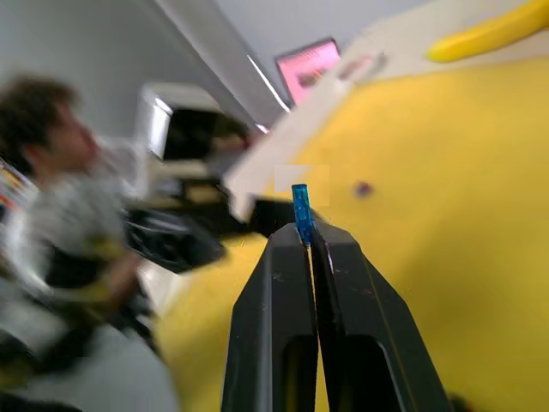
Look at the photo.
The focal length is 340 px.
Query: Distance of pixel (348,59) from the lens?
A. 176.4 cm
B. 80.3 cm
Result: B.
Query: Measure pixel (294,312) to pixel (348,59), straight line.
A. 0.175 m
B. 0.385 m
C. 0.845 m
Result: C.
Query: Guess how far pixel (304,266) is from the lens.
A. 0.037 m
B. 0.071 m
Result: B.
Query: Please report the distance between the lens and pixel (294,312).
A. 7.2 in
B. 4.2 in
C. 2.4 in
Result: C.
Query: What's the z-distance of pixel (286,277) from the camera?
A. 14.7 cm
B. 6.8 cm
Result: B.
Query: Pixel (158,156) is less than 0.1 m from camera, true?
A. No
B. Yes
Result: A.
